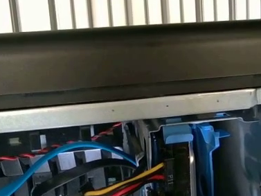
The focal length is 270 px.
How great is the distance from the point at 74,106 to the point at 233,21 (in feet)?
0.317

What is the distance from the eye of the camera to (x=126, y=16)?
0.300 m

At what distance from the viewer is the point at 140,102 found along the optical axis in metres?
0.140

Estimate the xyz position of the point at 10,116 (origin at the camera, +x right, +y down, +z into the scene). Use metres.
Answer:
(-0.058, 0.009, 0.136)

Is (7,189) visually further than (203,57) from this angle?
Yes

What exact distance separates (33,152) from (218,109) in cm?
13.6

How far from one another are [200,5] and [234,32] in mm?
180

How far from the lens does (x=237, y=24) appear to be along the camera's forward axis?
145 millimetres

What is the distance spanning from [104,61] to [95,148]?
0.266ft

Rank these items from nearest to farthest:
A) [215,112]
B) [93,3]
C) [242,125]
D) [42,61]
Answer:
1. [42,61]
2. [215,112]
3. [242,125]
4. [93,3]

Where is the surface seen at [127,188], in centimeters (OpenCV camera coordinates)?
(-0.2, 4.8, 14.3)

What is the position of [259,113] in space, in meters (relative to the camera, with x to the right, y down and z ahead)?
(0.076, 0.009, 0.156)

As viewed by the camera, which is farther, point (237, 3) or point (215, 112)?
point (237, 3)

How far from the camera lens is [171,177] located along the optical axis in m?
0.164

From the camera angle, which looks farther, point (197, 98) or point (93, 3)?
point (93, 3)

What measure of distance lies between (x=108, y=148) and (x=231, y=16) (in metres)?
0.218

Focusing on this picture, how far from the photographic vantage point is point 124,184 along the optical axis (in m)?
0.144

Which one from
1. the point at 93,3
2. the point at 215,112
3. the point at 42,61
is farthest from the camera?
the point at 93,3

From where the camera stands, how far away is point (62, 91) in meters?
0.136

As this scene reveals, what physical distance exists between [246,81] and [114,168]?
12.7 centimetres

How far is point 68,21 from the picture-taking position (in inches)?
11.69

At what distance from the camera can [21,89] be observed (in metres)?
0.134

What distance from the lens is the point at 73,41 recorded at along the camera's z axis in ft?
0.448
